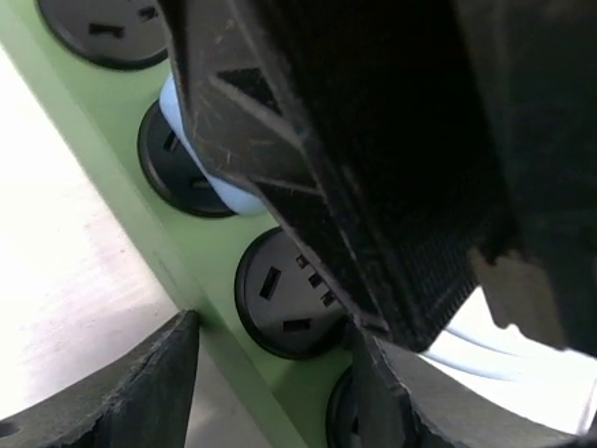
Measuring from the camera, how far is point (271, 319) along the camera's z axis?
0.441 ft

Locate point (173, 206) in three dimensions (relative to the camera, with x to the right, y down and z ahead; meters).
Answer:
(-0.031, -0.004, 0.133)

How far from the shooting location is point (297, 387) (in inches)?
5.45

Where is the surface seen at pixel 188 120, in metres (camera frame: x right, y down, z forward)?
(-0.021, -0.020, 0.101)

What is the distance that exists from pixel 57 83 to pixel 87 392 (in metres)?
0.08

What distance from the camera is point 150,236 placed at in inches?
5.55

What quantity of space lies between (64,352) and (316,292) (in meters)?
0.07

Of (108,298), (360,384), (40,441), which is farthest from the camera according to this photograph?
(108,298)

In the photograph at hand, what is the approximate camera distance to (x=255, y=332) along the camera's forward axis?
0.13m

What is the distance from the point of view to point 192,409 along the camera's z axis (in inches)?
6.03

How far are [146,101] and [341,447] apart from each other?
10.3 cm

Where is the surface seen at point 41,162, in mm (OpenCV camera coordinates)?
(-72, -17, 149)

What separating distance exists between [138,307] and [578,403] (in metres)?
0.19

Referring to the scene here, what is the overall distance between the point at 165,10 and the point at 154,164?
0.06 metres

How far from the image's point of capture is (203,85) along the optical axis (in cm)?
8.7

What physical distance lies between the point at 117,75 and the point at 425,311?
113 millimetres

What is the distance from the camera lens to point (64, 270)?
0.15 m

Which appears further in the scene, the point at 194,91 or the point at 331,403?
the point at 331,403

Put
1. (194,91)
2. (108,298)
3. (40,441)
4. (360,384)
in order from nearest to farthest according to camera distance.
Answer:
(40,441) → (194,91) → (360,384) → (108,298)

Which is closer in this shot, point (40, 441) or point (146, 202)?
point (40, 441)

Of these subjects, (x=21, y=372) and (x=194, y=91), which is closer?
(x=194, y=91)

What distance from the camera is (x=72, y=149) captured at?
0.15 meters

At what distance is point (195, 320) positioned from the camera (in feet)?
0.47
